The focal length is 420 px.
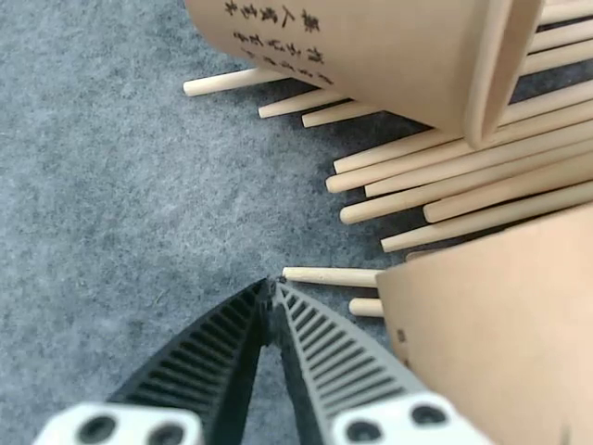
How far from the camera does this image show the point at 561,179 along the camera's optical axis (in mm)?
126

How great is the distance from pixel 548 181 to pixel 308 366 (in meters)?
0.09

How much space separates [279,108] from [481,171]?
0.233ft

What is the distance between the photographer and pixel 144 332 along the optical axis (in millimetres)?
153

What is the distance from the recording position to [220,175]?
6.10 inches

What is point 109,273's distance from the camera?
0.16 metres

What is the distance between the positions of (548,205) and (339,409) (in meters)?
0.09

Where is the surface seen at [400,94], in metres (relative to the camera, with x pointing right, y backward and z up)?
(0.024, -0.096, 0.029)

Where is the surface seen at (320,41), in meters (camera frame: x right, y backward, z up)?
(0.005, -0.097, 0.041)

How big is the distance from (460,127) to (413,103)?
0.038ft

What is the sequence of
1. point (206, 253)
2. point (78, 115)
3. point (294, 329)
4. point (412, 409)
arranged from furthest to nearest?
point (78, 115), point (206, 253), point (294, 329), point (412, 409)

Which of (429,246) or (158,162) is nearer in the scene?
(429,246)

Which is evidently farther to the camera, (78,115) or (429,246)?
(78,115)

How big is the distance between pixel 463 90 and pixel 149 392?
86 mm

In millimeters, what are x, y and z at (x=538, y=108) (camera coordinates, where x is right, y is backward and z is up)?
(74, -129, 35)

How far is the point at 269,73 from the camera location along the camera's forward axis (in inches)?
5.95

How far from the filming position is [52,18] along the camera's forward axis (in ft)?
0.62

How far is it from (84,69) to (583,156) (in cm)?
18.9

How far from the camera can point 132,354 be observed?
15.2cm

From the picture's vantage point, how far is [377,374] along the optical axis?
8.6 centimetres

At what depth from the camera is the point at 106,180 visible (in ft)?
0.54

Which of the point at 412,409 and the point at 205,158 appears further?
the point at 205,158

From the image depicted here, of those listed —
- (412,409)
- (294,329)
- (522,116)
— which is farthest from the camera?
(522,116)
